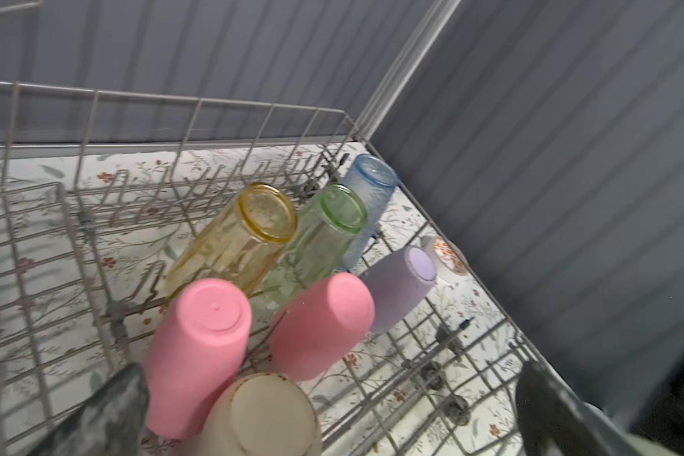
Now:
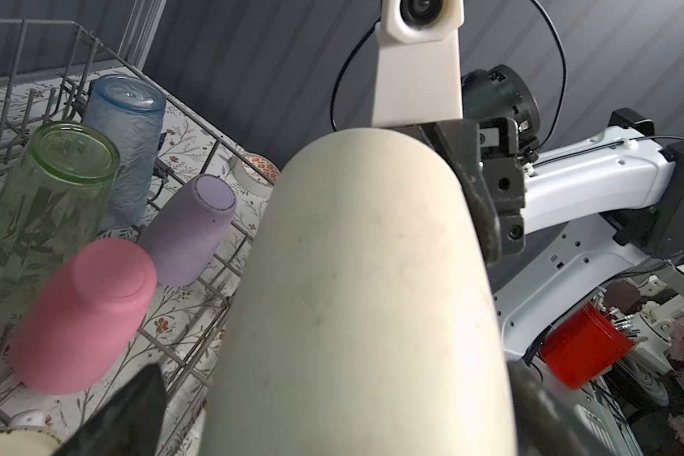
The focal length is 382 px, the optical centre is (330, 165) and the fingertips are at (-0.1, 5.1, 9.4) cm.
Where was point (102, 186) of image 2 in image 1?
[353, 235]
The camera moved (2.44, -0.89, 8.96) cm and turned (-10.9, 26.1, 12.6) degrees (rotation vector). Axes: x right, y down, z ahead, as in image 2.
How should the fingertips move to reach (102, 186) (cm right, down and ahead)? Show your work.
Match in image 1: (353, 235)
Lens distortion: small
Without the rotation = (353, 235) rotated by (10.9, -26.1, -12.6) degrees = (181, 176)
Parallax in x = 181 - 102 = 79 px
Pixels from centre = 181 - 330 = -149 px
Depth = (focal length * move right - pixels from centre * move ahead) / parallax = (382 * 2.44 - (-149) * 8.96) / 79 = (932.08 - (-1335.04)) / 79 = 2267.12 / 79 = 28.7 cm
Right of the camera ~ -17.2 cm
Down from the camera ~ 1.4 cm
From the fingertips = (right, down, depth) - fingertips = (-17.2, 1.4, 28.7) - (-0.1, 5.1, 9.4) = (-17.1, -3.7, 19.3) cm
Between the fingers? no
